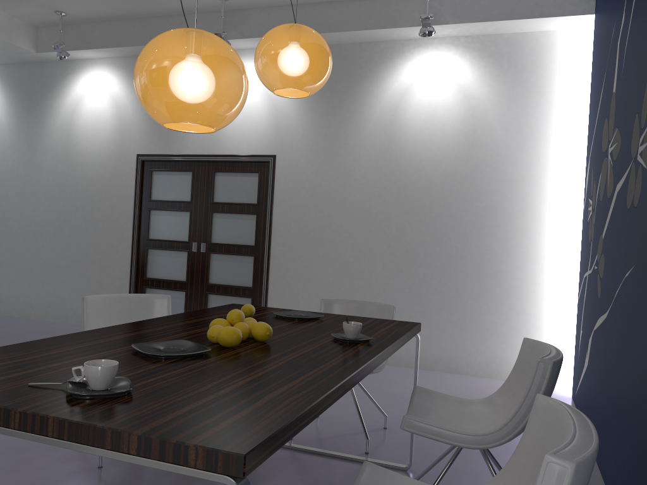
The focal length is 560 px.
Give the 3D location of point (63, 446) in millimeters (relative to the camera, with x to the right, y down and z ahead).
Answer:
(-551, 434, 1188)

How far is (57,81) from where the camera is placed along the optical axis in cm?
690

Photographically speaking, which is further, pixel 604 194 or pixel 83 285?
pixel 83 285

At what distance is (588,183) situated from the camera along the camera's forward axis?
441cm

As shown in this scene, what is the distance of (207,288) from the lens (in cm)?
619

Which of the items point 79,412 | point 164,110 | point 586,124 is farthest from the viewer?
point 586,124

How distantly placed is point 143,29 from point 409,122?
3105 mm

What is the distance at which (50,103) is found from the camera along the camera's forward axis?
22.7ft

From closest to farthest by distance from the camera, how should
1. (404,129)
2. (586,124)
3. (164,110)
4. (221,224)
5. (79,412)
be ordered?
(79,412) → (164,110) → (586,124) → (404,129) → (221,224)

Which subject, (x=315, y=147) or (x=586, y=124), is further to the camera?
(x=315, y=147)

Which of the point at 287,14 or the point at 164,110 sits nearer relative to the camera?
the point at 164,110

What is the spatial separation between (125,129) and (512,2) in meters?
4.37

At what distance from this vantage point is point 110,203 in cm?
661

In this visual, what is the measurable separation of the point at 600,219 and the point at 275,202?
3.25 metres

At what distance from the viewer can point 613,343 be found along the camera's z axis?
2.91 metres

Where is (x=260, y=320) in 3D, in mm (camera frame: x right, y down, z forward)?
(-310, 381, 2733)

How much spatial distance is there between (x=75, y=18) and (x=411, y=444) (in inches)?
230

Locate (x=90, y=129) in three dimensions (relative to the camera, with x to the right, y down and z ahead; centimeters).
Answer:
(-280, -136, 672)

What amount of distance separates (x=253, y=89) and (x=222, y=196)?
1202 mm

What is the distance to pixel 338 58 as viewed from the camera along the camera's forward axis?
225 inches

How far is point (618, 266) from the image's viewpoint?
2919 mm

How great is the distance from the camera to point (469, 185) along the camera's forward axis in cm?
527

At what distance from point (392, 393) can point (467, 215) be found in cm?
185
